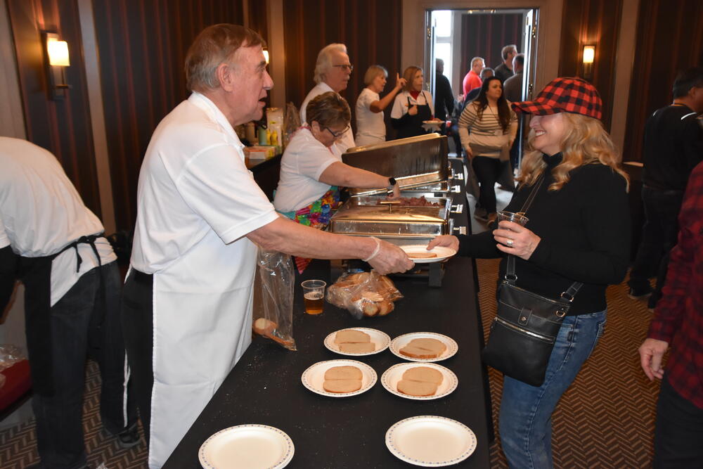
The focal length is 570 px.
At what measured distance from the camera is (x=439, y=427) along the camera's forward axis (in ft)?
3.86

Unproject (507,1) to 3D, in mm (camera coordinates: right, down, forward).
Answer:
(1933, -2897, 7129)

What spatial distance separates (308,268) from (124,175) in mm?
2489

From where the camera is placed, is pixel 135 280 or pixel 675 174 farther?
pixel 675 174

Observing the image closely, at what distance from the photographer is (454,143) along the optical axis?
9.48 m

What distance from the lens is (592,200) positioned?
1467mm

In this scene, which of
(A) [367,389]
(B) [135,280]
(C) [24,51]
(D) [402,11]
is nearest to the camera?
(A) [367,389]

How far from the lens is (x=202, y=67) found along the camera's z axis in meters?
1.47

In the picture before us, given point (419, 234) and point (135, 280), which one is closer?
point (135, 280)

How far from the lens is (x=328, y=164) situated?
267 centimetres

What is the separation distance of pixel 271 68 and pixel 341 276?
244 inches

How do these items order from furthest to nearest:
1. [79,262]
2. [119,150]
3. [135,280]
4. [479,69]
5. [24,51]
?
[479,69] → [119,150] → [24,51] → [79,262] → [135,280]

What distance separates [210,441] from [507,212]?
900 millimetres

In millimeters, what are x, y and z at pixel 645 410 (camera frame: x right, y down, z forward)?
(1366, 816, 2666)

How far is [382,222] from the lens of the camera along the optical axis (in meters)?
2.13

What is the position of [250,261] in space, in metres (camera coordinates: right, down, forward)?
(-0.28, 0.07, 1.57)

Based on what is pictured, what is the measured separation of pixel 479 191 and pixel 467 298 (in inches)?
176

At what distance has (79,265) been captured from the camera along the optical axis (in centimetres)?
202

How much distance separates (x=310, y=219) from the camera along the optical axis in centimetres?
280

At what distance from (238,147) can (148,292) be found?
0.45 meters

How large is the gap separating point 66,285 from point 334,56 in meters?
2.43

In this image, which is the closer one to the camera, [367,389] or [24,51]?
[367,389]

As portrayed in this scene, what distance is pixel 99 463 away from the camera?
7.52ft
